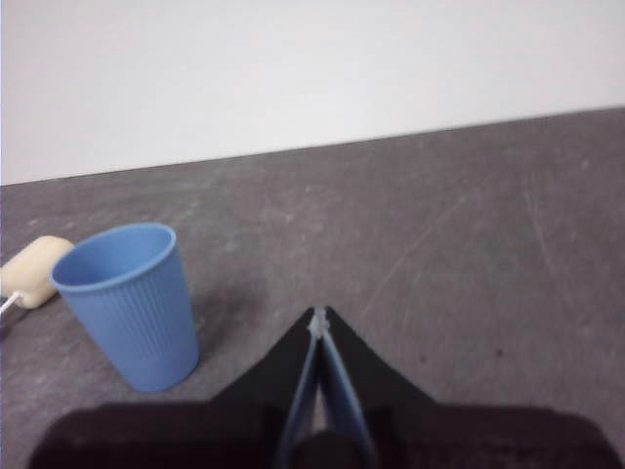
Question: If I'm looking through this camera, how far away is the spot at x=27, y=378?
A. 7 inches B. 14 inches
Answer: B

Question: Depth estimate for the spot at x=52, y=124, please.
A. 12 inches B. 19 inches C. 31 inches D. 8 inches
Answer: C

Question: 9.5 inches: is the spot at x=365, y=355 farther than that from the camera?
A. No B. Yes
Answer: A

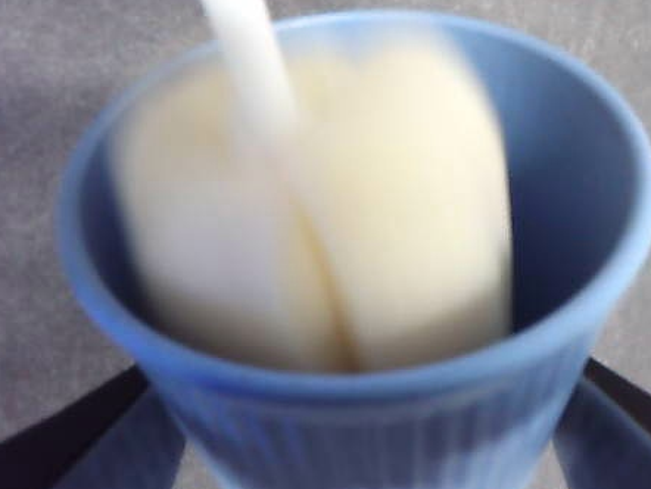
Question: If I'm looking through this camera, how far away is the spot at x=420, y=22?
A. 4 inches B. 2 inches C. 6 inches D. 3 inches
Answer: A

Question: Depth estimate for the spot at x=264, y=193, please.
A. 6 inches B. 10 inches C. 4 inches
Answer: C

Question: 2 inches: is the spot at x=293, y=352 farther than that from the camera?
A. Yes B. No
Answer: A

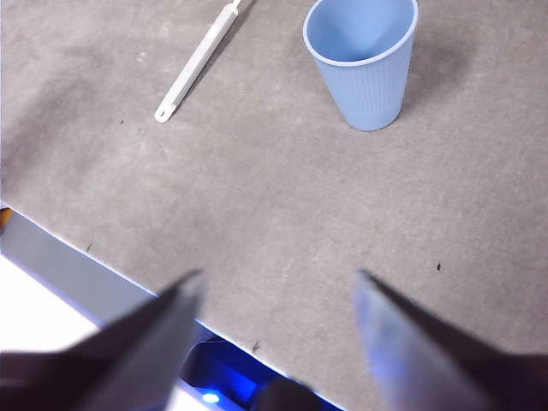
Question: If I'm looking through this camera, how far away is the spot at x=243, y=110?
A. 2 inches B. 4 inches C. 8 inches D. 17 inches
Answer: D

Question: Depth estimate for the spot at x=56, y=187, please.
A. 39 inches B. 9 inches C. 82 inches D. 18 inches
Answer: D

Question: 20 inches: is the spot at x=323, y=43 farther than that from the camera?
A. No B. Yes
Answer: A

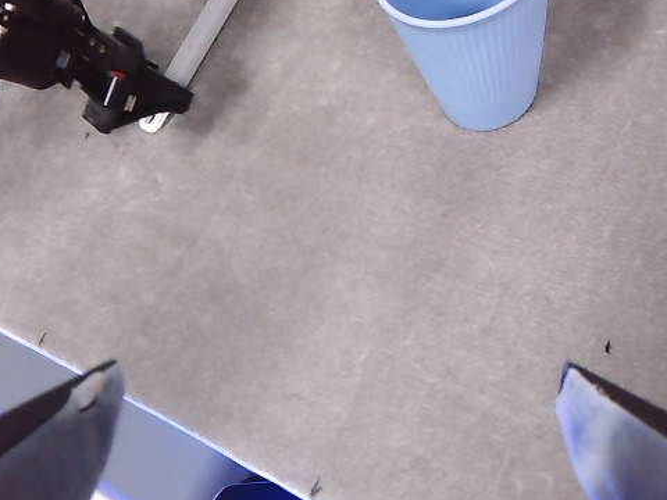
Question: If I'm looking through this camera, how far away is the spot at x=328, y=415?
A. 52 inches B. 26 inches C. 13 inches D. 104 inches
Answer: C

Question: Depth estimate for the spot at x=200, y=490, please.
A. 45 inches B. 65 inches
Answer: A

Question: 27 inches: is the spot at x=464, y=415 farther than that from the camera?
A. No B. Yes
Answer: A

